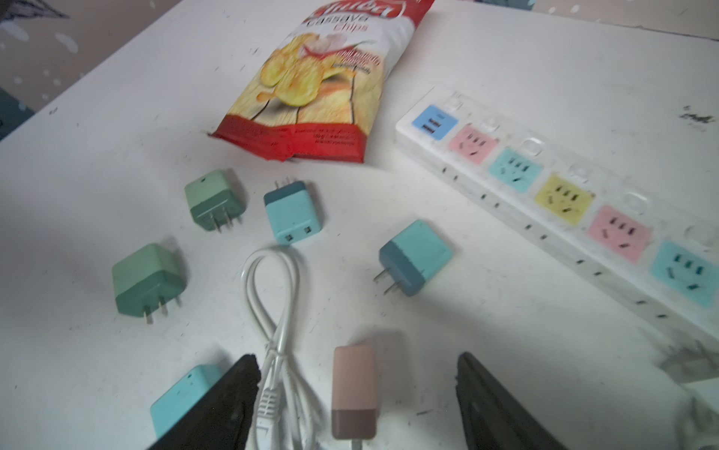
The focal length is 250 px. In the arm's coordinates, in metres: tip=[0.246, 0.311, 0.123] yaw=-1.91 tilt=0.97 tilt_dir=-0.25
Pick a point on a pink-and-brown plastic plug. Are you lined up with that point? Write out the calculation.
Pink-and-brown plastic plug: pixel (354, 389)
Going straight down, the gripper lands at: (369, 365)
Offset right in the picture ≈ -0.009 m
Offset up in the picture ≈ -0.011 m
Picture right, in the arm's axes = (cos(yaw), sin(yaw)) = (cos(-1.91), sin(-1.91)) = (-0.333, -0.943)
Picture up, in the arm's axes = (-sin(yaw), cos(yaw)) = (0.943, -0.333)
Move = offset right · picture right + offset up · picture up = -0.009 · (-0.333, -0.943) + (-0.011) · (0.943, -0.333) = (-0.007, 0.012) m
Goal = tip + move = (0.246, 0.311) + (-0.007, 0.012) = (0.239, 0.323) m
Distance to move = √((-0.007)² + 0.012²) = 0.014 m
Lined up (within 0.02 m)? 0.014 < 0.02, so yes
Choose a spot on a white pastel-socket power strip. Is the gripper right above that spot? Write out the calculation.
White pastel-socket power strip: pixel (545, 182)
Going straight down, the gripper lands at: (369, 365)
Offset right in the picture ≈ 0.151 m
Offset up in the picture ≈ 0.127 m
Picture right, in the arm's axes = (cos(yaw), sin(yaw)) = (cos(-1.91), sin(-1.91)) = (-0.333, -0.943)
Picture up, in the arm's axes = (-sin(yaw), cos(yaw)) = (0.943, -0.333)
Move = offset right · picture right + offset up · picture up = 0.151 · (-0.333, -0.943) + 0.127 · (0.943, -0.333) = (0.069, -0.185) m
Goal = tip + move = (0.246, 0.311) + (0.069, -0.185) = (0.315, 0.126) m
Distance to move = √(0.069² + (-0.185)²) = 0.197 m
Lined up (within 0.02 m)? 0.197 ≥ 0.02, so no
